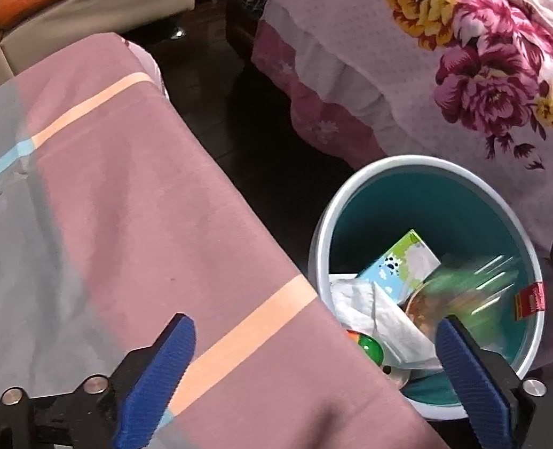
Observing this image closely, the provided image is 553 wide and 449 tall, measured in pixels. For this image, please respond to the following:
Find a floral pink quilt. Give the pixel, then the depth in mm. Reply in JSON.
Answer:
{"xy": [508, 72], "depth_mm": 245}

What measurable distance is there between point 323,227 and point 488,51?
0.255 meters

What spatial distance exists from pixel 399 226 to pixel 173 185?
258 millimetres

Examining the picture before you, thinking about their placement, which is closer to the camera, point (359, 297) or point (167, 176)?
point (167, 176)

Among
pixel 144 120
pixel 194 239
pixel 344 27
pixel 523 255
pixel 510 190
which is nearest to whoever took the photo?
pixel 194 239

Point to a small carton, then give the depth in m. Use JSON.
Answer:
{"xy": [400, 267], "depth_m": 0.313}

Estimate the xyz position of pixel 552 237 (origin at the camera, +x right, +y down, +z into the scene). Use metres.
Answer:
(0.284, 0.012, 0.252)

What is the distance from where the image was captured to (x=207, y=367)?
5.79 inches

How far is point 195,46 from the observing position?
3.441ft

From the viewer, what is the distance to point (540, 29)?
236 millimetres

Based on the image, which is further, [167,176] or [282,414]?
[167,176]

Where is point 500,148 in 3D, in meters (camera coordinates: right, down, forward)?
(0.238, -0.085, 0.286)

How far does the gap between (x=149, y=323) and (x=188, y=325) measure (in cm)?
5.2

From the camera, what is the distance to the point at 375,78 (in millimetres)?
401

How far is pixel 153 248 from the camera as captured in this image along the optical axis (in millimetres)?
171

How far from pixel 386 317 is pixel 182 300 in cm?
21.0

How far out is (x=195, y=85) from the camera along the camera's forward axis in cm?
95.6

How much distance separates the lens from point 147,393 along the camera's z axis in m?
0.078

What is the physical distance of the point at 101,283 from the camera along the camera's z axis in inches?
6.27
